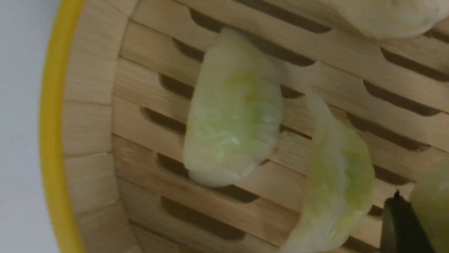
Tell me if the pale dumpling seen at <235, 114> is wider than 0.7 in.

yes

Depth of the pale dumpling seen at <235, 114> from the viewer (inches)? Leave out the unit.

5.2

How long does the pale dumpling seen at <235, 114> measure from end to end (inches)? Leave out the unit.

2.1

